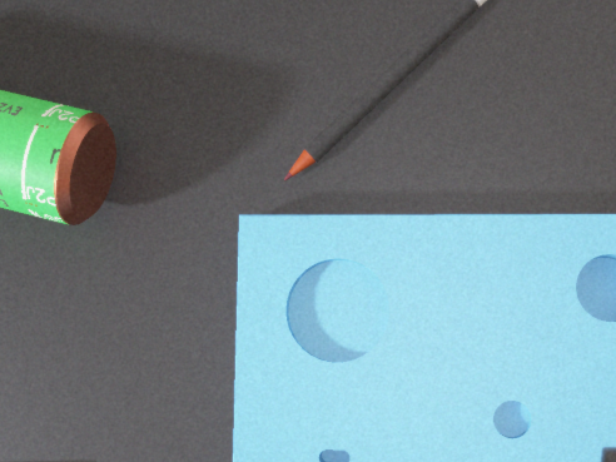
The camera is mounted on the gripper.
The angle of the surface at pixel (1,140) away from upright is 89°.
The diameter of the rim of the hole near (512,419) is 1.7 centimeters.
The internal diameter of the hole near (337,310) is 4.7 centimeters.
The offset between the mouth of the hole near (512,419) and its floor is 0.7 centimeters.
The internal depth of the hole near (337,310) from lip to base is 0.7 centimeters.
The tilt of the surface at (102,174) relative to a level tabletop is 90°.
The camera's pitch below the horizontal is 78°.
